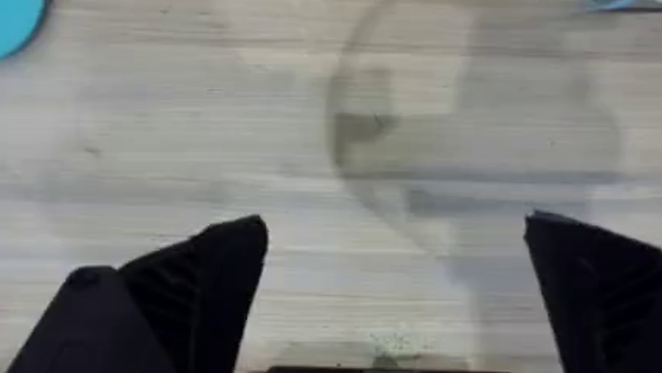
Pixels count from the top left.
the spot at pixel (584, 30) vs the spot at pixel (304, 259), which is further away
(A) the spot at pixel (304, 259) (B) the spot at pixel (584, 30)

(A) the spot at pixel (304, 259)

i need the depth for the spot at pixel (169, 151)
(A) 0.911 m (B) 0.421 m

(B) 0.421 m

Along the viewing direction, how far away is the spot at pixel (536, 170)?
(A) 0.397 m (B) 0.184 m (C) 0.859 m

(A) 0.397 m

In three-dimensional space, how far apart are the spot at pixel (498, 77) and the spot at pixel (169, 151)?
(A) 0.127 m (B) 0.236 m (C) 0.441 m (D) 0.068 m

(B) 0.236 m

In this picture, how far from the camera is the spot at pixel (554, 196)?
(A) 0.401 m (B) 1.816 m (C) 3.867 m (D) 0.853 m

(A) 0.401 m

